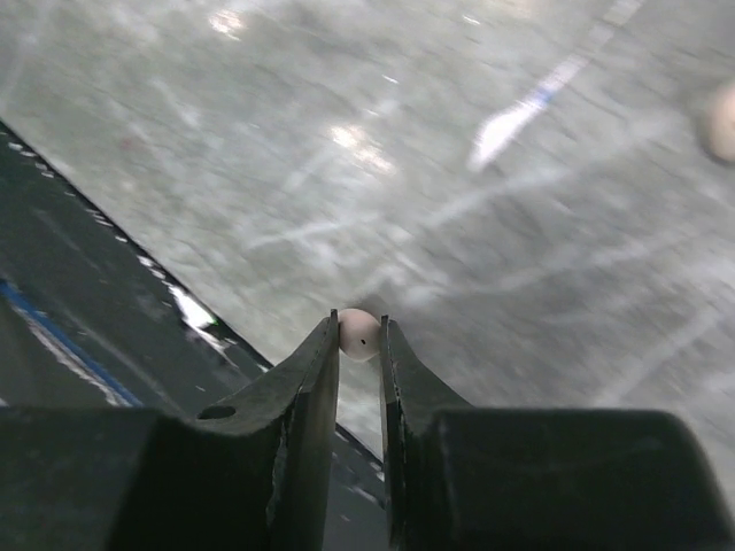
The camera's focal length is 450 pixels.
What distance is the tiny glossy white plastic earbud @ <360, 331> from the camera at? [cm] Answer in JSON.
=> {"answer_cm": 14.8}
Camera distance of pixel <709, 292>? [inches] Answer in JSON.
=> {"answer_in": 5.0}
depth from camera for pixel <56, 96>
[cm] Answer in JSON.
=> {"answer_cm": 15.9}
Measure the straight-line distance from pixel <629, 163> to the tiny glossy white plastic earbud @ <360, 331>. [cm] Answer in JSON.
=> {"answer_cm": 9.2}
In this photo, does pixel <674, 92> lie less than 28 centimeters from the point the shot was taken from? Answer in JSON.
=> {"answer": true}
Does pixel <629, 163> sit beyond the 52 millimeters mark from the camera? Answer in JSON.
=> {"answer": true}
